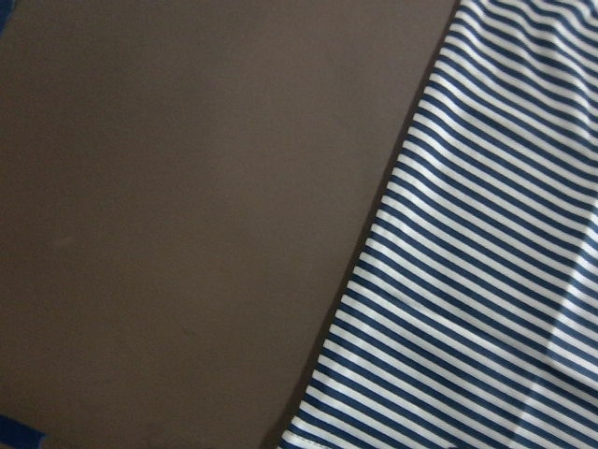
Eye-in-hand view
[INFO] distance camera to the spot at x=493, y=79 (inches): 7.4
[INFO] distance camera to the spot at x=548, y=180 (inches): 7.2
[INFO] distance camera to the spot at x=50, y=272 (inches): 6.9
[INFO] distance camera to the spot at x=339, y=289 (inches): 7.0
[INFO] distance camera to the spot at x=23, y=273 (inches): 6.9
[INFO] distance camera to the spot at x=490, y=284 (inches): 7.1
